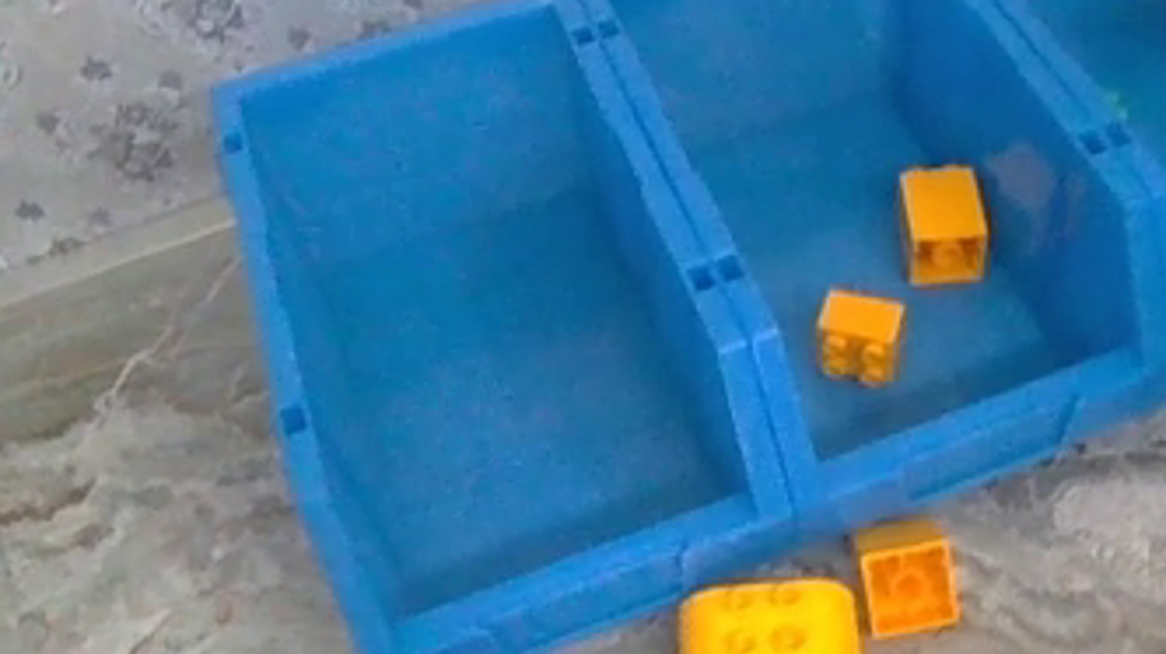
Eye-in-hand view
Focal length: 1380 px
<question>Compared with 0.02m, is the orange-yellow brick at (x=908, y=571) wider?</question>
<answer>yes</answer>
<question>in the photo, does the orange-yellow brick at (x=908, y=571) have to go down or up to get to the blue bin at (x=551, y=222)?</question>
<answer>up</answer>
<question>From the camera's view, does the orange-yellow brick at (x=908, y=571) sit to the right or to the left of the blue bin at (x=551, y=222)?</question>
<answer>right</answer>
